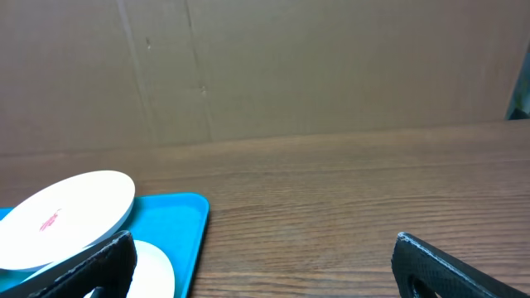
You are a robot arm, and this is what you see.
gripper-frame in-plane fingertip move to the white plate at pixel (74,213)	left by 29 centimetres, then down by 19 centimetres
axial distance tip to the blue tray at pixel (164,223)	24 centimetres
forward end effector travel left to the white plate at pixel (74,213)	25 centimetres
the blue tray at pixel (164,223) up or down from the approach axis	down
